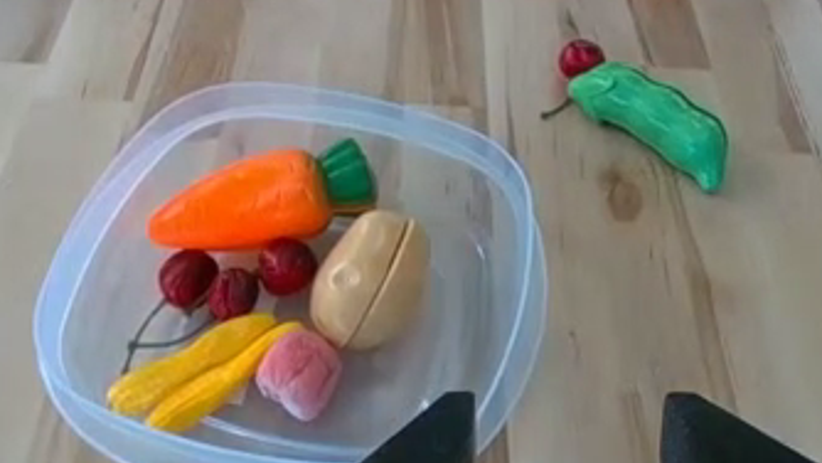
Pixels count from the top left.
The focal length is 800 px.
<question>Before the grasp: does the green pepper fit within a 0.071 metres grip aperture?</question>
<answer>Yes</answer>
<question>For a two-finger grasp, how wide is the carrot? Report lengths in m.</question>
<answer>About 0.037 metres</answer>
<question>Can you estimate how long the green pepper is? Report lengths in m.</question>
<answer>About 0.088 metres</answer>
